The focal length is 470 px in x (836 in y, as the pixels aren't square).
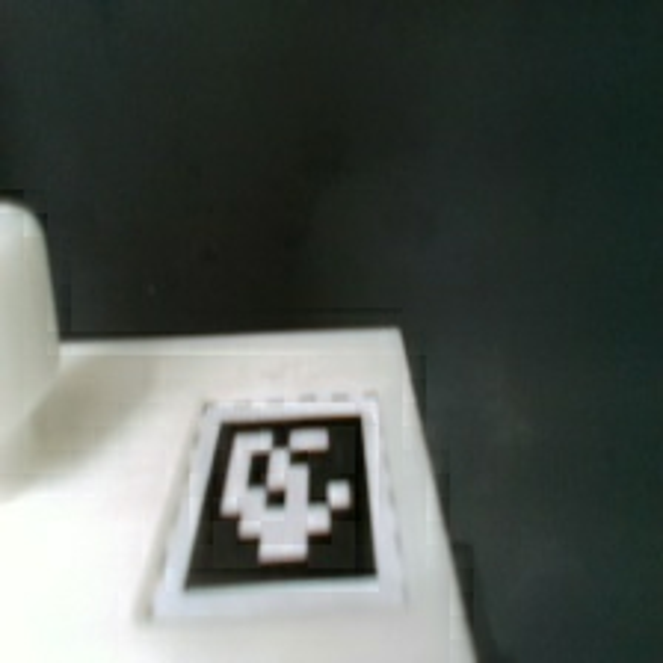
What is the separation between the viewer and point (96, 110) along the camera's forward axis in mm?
119

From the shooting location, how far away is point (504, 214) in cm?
12.7

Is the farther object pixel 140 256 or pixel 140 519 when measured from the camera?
pixel 140 256

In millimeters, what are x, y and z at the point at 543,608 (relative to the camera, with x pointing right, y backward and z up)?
(69, -156, -53)

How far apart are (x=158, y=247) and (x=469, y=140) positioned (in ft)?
0.277

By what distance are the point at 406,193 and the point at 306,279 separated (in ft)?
0.100

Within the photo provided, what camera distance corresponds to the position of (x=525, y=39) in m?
0.118

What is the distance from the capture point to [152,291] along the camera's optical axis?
0.424 ft

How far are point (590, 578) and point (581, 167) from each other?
78mm

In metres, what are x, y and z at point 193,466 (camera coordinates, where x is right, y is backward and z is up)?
(-0.027, -0.087, -0.015)

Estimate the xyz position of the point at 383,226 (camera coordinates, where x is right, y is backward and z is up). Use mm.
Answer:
(13, -127, 15)

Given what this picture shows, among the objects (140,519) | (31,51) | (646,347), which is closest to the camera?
(140,519)

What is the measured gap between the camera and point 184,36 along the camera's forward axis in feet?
0.379

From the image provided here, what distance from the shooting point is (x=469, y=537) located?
149 mm

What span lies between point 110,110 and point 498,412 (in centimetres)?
11.7

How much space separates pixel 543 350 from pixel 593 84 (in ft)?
0.139

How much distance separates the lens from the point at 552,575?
0.153 metres

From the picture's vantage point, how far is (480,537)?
0.149m

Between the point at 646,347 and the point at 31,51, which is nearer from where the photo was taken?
the point at 31,51

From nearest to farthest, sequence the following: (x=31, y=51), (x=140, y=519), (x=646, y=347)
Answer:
1. (x=140, y=519)
2. (x=31, y=51)
3. (x=646, y=347)

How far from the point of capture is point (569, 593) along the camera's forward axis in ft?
0.508

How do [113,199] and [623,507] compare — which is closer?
[113,199]

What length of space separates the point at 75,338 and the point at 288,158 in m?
0.067
